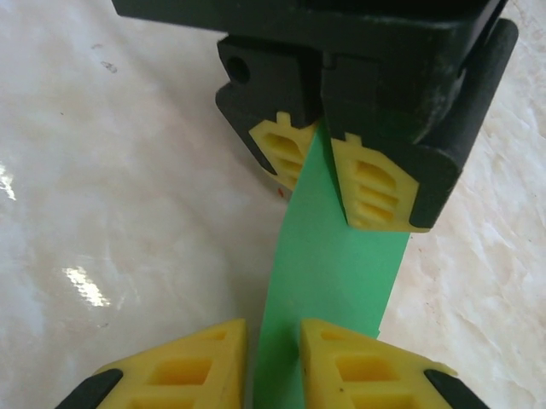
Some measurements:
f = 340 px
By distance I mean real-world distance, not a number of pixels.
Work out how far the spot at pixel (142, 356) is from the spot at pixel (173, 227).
roughly 0.054 m
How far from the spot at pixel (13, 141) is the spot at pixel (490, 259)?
roughly 0.233 m
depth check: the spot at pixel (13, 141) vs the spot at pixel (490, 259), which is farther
the spot at pixel (490, 259)
